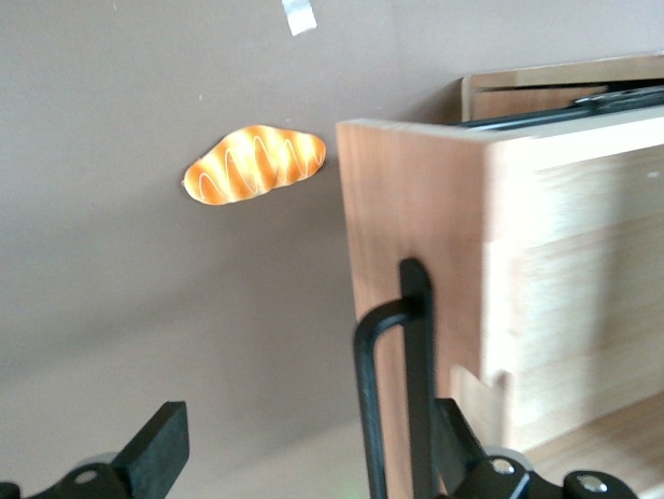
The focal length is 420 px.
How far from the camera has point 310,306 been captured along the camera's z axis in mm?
478

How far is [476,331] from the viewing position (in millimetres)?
155

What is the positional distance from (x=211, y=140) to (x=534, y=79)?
0.30 meters

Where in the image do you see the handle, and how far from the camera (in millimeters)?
(370, 388), 202 millimeters

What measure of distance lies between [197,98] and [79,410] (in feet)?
1.10

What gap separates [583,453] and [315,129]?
0.38 m

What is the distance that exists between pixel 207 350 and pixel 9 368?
17.9 centimetres

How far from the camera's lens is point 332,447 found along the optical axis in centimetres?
55.5

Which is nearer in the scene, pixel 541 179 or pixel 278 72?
pixel 541 179

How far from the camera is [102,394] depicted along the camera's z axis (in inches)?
17.03

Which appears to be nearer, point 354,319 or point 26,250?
point 26,250

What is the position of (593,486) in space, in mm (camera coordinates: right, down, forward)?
(58, 52, 90)

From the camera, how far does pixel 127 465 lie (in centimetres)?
11.1

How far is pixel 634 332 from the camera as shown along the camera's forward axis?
34.8 cm

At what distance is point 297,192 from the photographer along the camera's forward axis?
434 millimetres

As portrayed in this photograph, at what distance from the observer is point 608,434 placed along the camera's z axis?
1.179 ft

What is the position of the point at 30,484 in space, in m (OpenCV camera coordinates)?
(-0.313, 0.244, 0.437)
